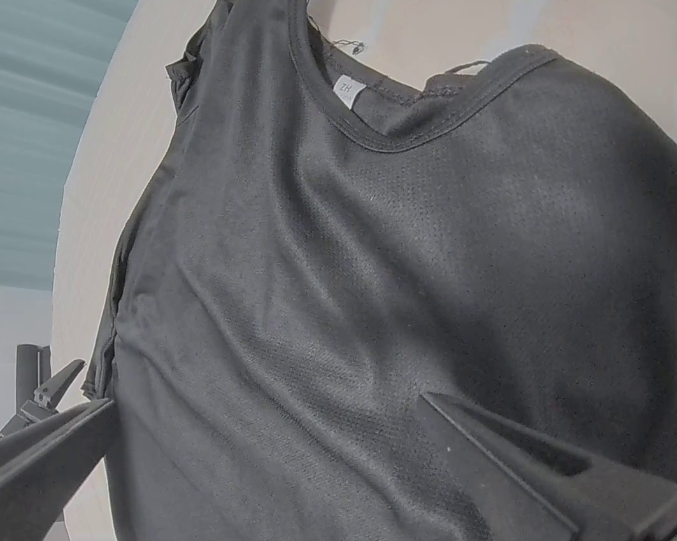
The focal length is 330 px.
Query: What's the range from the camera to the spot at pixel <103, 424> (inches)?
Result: 2.9
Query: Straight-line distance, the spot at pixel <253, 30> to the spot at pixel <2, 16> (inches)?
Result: 61.4
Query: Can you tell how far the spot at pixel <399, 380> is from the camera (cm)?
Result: 12.5
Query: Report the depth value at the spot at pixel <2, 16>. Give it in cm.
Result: 62.3
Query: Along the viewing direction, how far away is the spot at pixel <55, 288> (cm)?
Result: 85.8
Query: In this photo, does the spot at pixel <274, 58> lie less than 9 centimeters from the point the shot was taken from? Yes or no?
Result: No
